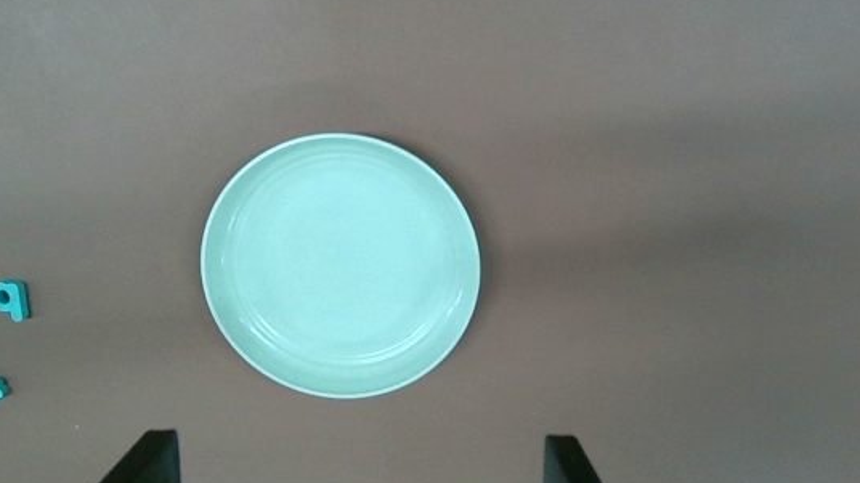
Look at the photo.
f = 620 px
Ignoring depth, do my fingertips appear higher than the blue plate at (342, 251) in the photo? no
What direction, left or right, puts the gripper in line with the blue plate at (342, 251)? left
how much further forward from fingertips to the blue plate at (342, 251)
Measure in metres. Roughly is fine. around 0.30 m
